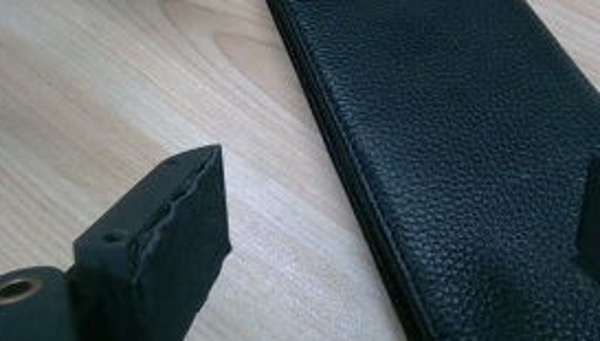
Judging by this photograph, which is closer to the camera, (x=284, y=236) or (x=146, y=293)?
(x=146, y=293)

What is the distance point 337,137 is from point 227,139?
0.037 metres

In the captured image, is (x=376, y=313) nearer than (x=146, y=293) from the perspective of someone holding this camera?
No

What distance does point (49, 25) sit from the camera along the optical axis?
18.4 centimetres

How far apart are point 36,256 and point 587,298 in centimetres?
14.9

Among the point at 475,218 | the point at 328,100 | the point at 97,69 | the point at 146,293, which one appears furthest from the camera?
the point at 97,69

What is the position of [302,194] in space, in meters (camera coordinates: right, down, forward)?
(0.001, 0.007, 0.150)

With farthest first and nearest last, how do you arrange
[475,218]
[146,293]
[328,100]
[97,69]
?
[97,69]
[328,100]
[475,218]
[146,293]

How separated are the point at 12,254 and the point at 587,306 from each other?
0.508 ft

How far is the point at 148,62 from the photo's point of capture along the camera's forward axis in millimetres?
176

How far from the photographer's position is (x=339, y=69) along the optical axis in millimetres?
154

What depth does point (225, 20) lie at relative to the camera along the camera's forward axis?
186mm

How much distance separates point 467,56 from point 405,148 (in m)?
0.045

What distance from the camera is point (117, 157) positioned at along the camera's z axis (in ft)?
0.514

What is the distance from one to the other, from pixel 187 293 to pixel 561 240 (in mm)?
102

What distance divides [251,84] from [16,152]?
7.5 cm

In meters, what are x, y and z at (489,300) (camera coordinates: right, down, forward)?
(0.049, 0.033, 0.120)

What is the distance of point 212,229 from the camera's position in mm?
88

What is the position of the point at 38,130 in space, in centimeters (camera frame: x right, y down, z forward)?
(-8.2, -1.3, 16.1)

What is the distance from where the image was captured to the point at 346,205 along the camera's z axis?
148mm

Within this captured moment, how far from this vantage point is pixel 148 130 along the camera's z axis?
0.161m

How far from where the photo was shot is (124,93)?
6.65 inches

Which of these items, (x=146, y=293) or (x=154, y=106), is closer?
(x=146, y=293)
